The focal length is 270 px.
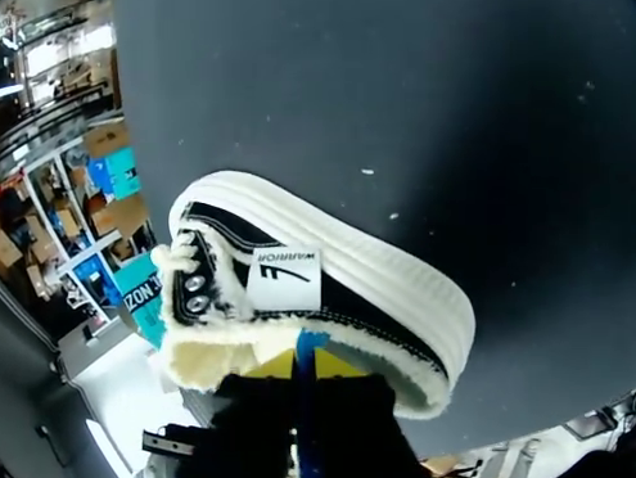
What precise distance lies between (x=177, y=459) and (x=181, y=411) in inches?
133.89

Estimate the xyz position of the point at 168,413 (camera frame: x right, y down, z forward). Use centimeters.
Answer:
(-178.2, 213.0, 240.9)

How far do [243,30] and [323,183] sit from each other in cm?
11.0

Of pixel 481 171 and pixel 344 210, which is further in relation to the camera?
pixel 344 210

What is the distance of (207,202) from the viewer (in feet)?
0.60

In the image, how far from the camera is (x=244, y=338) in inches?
4.39

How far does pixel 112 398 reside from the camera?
221.5 centimetres

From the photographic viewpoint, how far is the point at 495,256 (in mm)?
101

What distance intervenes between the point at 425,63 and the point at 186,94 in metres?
0.20

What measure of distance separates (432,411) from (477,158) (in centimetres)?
11.7

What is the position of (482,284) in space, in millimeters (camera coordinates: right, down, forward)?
(80, 21, 111)

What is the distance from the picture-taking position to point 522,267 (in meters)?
0.09

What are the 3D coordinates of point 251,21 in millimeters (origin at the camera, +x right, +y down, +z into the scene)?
(-36, -128, 116)

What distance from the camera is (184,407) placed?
2519mm

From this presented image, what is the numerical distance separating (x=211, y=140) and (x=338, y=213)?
0.13 m

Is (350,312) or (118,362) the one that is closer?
(350,312)

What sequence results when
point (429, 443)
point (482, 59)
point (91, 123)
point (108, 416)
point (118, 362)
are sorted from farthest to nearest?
point (118, 362) > point (108, 416) > point (91, 123) > point (429, 443) > point (482, 59)

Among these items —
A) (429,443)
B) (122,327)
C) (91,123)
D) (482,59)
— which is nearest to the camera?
(482,59)

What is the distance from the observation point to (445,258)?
4.74 inches

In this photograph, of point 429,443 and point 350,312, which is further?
point 429,443

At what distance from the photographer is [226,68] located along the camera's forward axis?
0.15 meters

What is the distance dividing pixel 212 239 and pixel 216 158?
0.09 meters

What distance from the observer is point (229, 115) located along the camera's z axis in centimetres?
17.2
